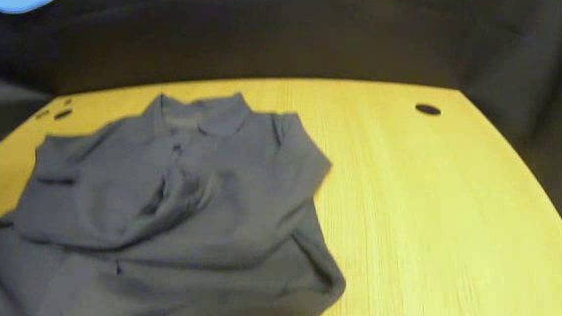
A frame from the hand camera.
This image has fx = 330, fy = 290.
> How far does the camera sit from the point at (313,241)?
Approx. 0.280 m.
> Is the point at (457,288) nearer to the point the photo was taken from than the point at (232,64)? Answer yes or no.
Yes.
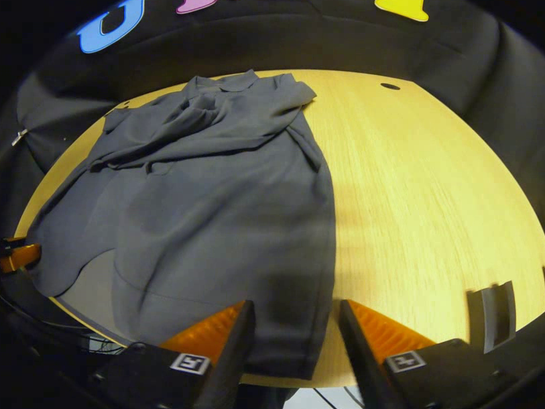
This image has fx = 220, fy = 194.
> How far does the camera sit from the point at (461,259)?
Approx. 0.127 m.
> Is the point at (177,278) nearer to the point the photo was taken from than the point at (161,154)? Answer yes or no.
Yes.
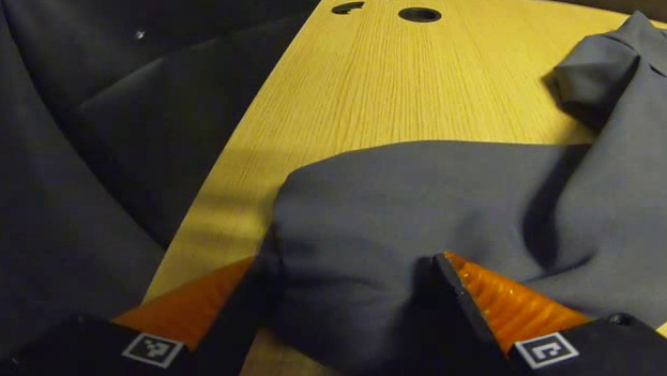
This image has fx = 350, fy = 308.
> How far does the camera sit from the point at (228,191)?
Approx. 0.196 m.
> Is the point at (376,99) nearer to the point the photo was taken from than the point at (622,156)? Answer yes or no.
No.
